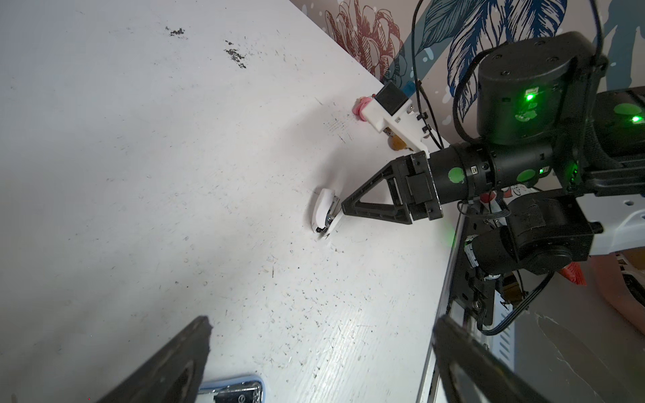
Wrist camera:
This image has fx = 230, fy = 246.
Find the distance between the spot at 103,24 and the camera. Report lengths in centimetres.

31.9

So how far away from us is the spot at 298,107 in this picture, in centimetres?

39.8

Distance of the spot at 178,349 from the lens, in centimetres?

7.5

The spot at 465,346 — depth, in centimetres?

7.5

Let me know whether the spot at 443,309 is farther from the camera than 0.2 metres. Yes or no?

Yes.

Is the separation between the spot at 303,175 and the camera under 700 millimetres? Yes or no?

Yes.

